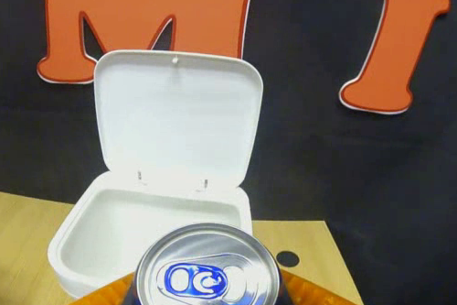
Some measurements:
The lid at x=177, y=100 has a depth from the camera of 31cm.
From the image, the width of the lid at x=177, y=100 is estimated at 18cm.
